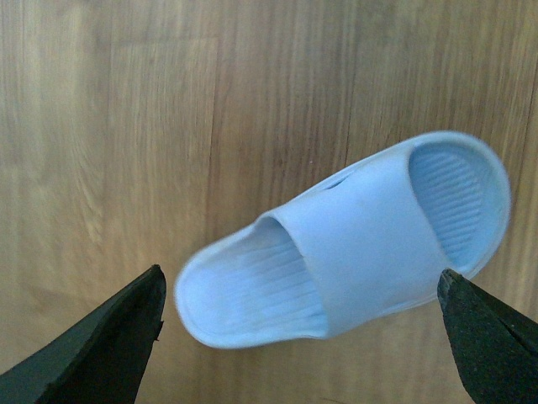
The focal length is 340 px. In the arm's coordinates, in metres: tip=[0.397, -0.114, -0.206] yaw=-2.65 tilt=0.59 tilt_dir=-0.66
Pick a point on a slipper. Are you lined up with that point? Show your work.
Slipper: at (357, 250)
Where the gripper would land: (322, 250)
Offset right in the image ≈ 0.018 m
Offset up in the image ≈ 0.000 m
Image right, in the arm's axes = (cos(yaw), sin(yaw)) = (cos(-2.65), sin(-2.65)) = (-0.882, -0.472)
Image up, in the arm's axes = (-sin(yaw), cos(yaw)) = (0.472, -0.882)
Move = offset right × image right + offset up × image up = 0.018 × (-0.882, -0.472) + 0.000 × (0.472, -0.882) = (-0.016, -0.008) m
New position = tip + move = (0.397, -0.114) + (-0.016, -0.008) = (0.381, -0.122) m
Length of the move = √((-0.016)² + (-0.008)²) = 0.018 m
Lined up (within 0.02 m)? 0.018 < 0.02, so yes
